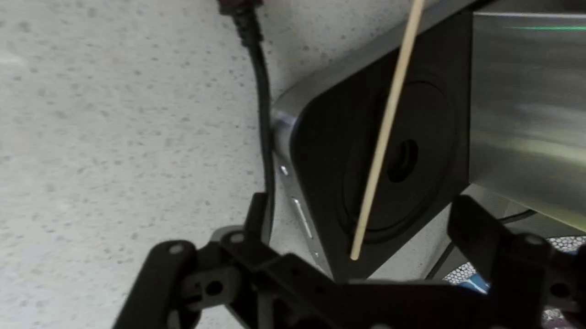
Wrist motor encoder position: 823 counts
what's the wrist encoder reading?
The wrist encoder reads 823 counts.
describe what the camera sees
A thin wooden stick lies over a black and silver device on a speckled pale surface, with a black cord alongside and dark gripper fingers at the bottom.
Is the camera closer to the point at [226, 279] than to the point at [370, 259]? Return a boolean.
true
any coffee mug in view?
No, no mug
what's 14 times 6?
84
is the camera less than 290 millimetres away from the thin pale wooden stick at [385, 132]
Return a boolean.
true
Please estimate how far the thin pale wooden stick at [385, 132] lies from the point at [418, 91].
46 millimetres
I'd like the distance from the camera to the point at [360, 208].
240 millimetres
